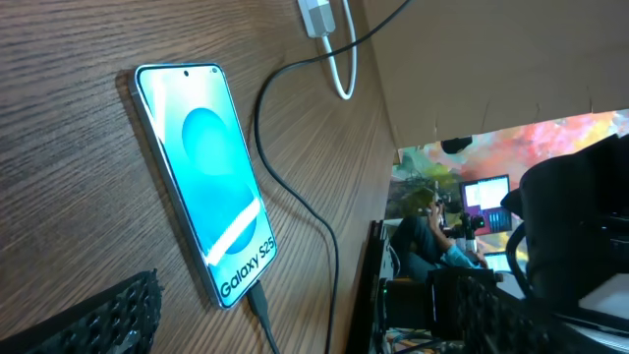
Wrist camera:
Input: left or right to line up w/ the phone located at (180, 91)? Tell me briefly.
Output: Left.
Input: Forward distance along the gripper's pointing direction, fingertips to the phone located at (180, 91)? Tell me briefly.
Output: Still 11.0 centimetres.
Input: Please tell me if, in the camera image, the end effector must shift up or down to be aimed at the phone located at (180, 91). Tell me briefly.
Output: Shift up.
